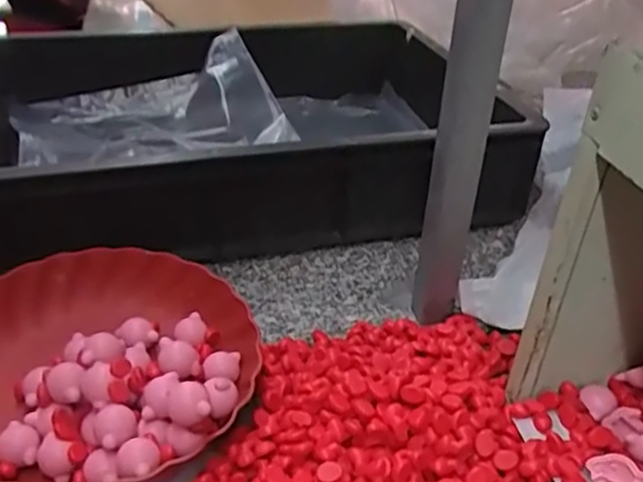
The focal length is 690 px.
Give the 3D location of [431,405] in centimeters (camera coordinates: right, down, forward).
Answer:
(7.8, 11.7, 49.3)

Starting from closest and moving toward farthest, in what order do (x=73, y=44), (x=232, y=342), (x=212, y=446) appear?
1. (x=212, y=446)
2. (x=232, y=342)
3. (x=73, y=44)

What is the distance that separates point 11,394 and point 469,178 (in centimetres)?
40.5

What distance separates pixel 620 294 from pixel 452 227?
0.145 metres

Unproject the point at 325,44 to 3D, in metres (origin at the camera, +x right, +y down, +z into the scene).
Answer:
(0.006, -0.292, 1.036)

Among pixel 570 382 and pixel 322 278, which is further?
pixel 322 278

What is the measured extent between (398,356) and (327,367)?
2.34 inches

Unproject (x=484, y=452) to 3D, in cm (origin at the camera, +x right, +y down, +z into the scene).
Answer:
(11.3, 14.6, 48.0)

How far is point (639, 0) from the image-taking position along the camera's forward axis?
1.307 m

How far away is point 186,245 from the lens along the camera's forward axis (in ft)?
2.172

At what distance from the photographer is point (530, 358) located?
0.511 m

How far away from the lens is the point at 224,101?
0.928 meters

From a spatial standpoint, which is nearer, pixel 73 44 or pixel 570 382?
pixel 570 382

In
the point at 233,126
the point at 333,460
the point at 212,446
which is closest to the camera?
the point at 333,460

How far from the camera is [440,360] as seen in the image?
567 mm

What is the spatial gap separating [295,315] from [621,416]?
0.286 m

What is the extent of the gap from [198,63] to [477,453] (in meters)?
0.718

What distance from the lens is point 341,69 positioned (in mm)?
1064

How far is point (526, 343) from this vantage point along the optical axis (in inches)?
20.08

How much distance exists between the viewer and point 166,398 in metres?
0.480

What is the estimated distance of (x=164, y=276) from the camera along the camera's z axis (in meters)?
0.621

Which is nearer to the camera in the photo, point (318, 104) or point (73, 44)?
point (73, 44)

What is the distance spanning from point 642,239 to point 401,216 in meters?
0.306
